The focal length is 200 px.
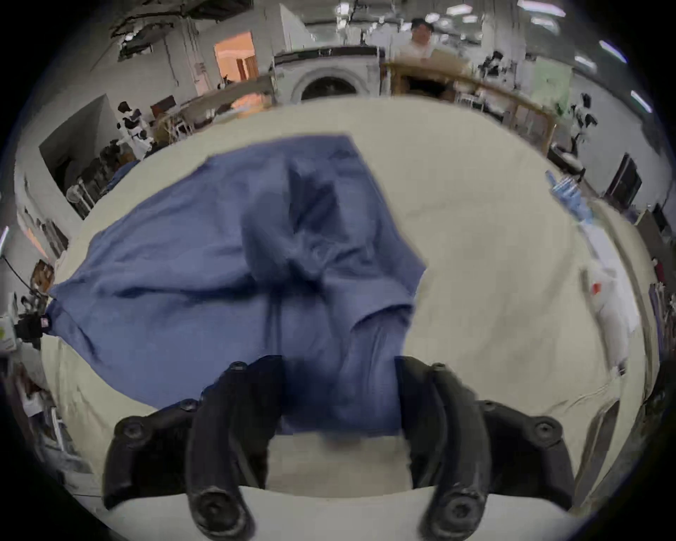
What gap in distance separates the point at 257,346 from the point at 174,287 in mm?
94

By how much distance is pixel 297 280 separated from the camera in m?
0.165

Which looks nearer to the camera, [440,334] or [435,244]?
[440,334]

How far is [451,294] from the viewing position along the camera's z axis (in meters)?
0.127

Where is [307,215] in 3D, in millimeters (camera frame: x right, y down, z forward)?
(-34, -62, 219)

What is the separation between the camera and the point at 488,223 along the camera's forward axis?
16.3 cm

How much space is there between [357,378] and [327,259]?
4.39 inches

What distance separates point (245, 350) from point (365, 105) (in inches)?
26.07

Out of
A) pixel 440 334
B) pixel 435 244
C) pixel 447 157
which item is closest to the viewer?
pixel 440 334

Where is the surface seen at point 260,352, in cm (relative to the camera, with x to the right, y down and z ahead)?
(-6.6, 7.0, 15.5)

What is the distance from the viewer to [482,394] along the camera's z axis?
87 mm

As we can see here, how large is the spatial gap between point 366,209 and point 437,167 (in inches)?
5.80

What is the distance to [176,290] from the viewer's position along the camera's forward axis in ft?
0.467

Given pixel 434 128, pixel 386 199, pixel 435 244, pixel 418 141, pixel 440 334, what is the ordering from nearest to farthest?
pixel 440 334 < pixel 435 244 < pixel 386 199 < pixel 418 141 < pixel 434 128

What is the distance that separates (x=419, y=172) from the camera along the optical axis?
0.711ft

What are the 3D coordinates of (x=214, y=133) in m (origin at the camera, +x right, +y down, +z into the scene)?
(-0.426, -0.474, 0.498)

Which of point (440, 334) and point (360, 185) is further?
point (360, 185)

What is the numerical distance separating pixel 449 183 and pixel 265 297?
235 millimetres

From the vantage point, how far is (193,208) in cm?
19.1

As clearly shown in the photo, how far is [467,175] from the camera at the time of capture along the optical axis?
213 mm

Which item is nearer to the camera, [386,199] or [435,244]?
[435,244]

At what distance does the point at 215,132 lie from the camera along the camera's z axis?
502mm

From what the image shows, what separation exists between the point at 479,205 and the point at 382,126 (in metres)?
0.272
